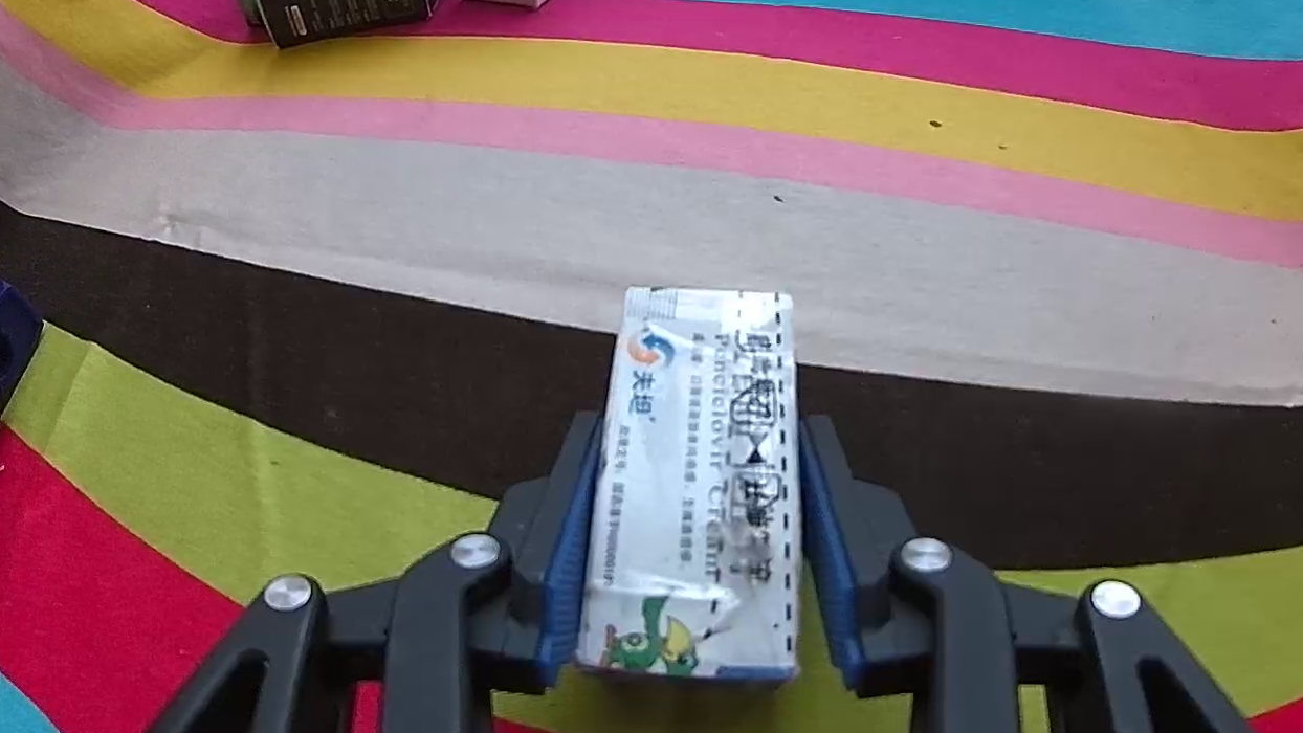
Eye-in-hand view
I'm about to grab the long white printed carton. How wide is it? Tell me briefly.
1.3 inches, roughly.

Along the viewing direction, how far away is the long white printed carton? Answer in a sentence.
It's 3.9 inches away.

